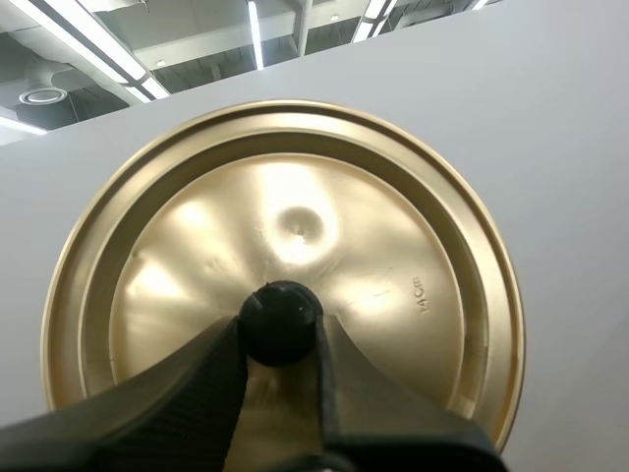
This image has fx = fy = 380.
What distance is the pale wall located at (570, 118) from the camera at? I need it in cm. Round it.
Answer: 43 centimetres
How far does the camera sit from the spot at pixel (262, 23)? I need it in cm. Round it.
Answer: 285 centimetres
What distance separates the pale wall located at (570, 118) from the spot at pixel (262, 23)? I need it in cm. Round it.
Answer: 292 centimetres
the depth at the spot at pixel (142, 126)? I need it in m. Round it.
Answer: 0.41 metres
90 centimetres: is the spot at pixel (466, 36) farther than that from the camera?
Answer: no
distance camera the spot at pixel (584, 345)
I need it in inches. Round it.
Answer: 17 inches
